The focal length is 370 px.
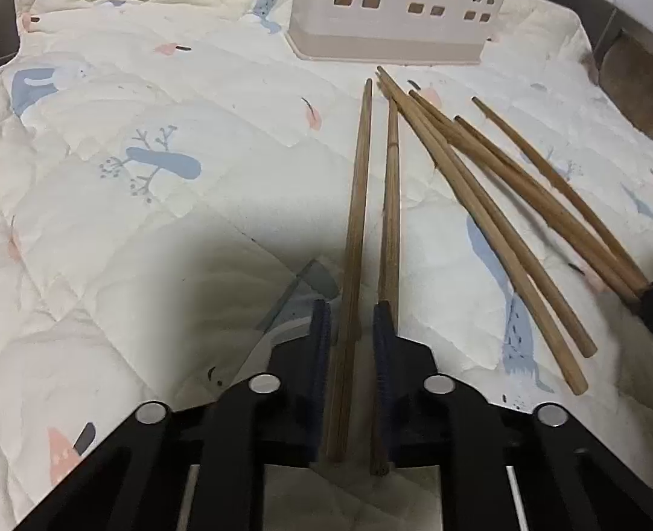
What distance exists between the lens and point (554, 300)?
163mm

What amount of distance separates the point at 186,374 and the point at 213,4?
32.0 centimetres

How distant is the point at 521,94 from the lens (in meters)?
0.290

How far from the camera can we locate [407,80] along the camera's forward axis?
257 mm

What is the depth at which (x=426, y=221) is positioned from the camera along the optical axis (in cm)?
18.4

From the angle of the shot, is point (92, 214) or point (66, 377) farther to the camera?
point (92, 214)

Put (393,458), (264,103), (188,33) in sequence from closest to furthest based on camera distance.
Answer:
(393,458) → (264,103) → (188,33)

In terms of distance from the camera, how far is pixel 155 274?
0.480 feet

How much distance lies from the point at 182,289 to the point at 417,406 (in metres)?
0.106

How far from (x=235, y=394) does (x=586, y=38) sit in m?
0.668

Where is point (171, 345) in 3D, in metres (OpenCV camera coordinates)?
(-0.059, 0.032, 0.132)

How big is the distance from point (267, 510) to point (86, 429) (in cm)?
7.0

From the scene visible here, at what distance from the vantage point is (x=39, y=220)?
146 millimetres

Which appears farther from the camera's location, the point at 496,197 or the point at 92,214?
the point at 496,197

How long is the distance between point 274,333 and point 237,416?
0.235 ft

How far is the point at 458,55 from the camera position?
0.954 ft

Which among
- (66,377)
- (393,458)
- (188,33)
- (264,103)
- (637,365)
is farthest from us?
(188,33)

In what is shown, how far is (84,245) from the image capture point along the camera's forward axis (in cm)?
14.6

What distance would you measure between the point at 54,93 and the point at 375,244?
0.244 meters

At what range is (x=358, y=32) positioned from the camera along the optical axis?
0.244 meters

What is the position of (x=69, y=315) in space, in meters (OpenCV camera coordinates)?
(-0.108, 0.024, 0.128)

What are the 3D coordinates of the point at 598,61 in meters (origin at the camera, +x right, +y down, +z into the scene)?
(0.487, -0.349, 0.456)

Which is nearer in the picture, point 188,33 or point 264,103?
point 264,103
